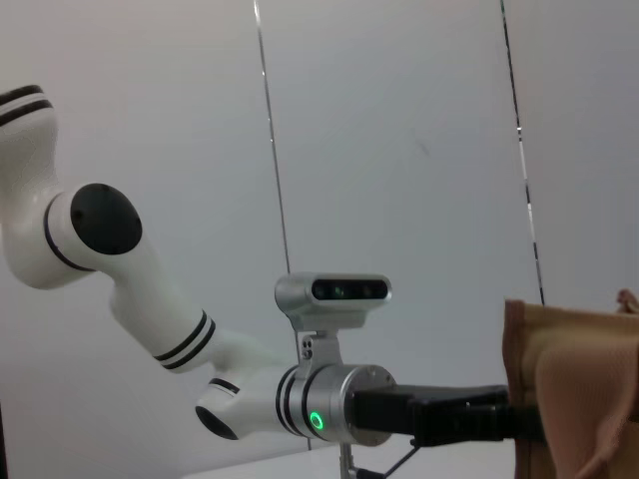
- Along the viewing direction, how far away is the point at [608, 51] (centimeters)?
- Around 84.8 centimeters
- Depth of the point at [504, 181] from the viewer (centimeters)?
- Around 96.1 centimeters
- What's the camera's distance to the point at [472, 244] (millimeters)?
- Around 944 millimeters
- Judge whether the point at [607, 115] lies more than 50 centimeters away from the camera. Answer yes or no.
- Yes
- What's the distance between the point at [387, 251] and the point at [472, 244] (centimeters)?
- Around 13.9 centimeters
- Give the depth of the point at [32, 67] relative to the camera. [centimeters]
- Around 80.6 centimeters
